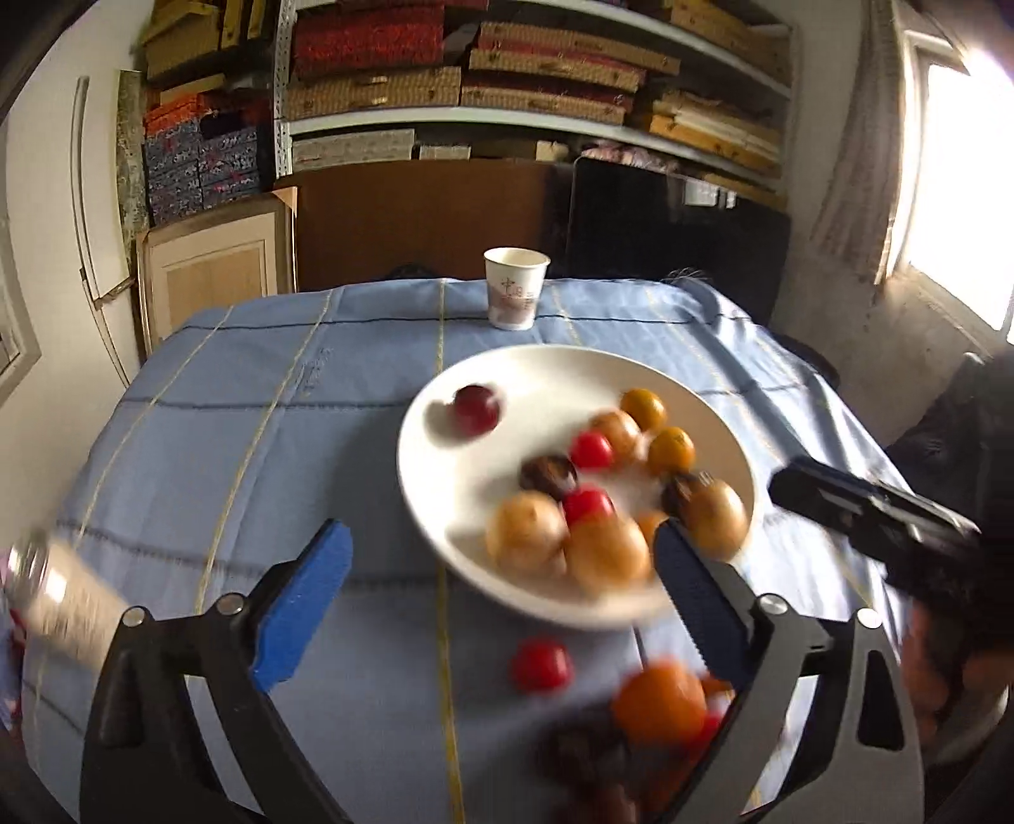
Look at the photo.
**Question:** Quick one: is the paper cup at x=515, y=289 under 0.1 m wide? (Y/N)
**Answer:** Y

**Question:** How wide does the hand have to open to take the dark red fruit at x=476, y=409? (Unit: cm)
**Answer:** ~3.6 cm

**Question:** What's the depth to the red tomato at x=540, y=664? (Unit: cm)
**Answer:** ~15.4 cm

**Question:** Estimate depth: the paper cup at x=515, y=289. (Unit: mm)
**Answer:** ~415 mm

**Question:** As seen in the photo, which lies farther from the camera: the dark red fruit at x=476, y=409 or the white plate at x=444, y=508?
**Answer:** The dark red fruit

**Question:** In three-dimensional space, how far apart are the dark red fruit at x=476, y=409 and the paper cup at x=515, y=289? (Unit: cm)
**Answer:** ~19.5 cm

